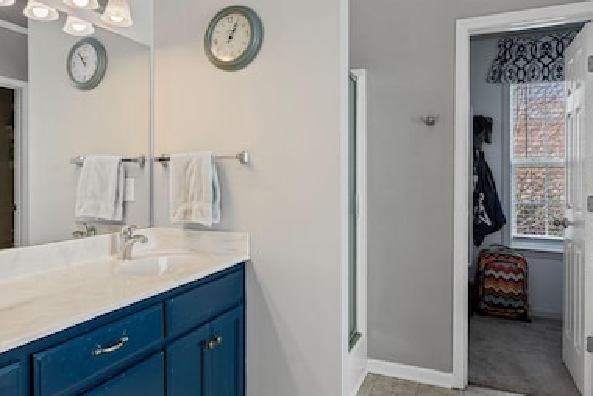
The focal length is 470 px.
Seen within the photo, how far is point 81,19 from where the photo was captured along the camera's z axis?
1908 mm

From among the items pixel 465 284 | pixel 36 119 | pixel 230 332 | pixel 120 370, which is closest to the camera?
pixel 120 370

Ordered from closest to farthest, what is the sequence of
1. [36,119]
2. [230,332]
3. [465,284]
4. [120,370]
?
[120,370], [36,119], [230,332], [465,284]

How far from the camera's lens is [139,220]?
2296 millimetres

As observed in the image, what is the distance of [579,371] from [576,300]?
0.40 metres

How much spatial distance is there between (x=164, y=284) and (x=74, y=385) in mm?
461

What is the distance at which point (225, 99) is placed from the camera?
220cm

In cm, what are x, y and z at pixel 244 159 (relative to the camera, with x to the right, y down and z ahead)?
(-25, -18, 216)

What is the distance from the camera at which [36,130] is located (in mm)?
1738

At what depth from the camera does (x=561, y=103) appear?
4.62 m

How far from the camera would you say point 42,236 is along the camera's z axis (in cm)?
178

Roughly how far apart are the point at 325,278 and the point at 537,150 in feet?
11.1

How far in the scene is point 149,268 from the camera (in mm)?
2043

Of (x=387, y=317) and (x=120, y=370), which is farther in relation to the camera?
(x=387, y=317)

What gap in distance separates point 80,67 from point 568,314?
10.5ft

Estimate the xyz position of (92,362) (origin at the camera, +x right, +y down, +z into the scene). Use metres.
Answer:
(-0.58, 0.47, 1.27)

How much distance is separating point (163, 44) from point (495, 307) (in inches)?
142

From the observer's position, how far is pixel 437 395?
9.38ft

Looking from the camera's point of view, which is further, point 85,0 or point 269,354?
point 269,354

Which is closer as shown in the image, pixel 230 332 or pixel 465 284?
pixel 230 332

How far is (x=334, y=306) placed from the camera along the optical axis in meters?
2.10

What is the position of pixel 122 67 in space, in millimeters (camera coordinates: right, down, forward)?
(-856, -638, 2162)

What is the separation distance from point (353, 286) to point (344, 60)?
1404 millimetres
